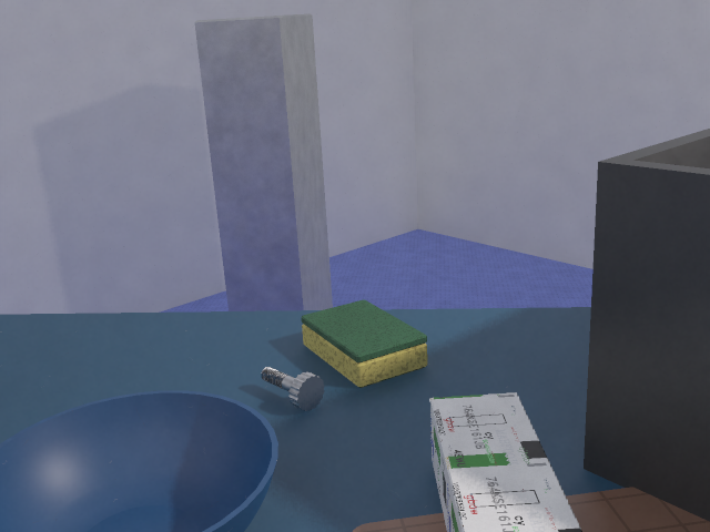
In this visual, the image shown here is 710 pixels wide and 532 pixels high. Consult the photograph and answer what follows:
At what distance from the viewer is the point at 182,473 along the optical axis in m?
0.409

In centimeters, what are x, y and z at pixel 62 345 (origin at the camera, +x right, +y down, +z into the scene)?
(-23.8, 6.5, 61.4)

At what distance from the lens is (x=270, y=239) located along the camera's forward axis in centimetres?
158.6

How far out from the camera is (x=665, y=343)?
35.6cm

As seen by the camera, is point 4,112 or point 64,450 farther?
point 4,112

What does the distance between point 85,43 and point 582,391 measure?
2.621 metres

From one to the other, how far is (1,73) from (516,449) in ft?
8.594

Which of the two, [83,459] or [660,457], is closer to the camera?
[660,457]

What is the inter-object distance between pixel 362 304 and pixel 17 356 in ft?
0.908

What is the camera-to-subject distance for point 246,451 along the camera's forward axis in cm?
39.2

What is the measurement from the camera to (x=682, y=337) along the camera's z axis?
0.348 meters

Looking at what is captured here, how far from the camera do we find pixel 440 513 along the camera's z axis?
0.379m

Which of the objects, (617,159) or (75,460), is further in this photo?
(75,460)

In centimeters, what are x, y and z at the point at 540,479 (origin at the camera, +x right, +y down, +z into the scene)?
(8.3, 9.5, 33.5)

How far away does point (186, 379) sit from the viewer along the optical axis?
54.3 centimetres

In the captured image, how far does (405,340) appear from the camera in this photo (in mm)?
524

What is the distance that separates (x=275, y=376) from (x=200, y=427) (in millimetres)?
98

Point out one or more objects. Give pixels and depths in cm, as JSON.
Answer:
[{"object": "bolt", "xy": [298, 388], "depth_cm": 47.9}, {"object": "sponge", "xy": [364, 343], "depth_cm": 52.4}]
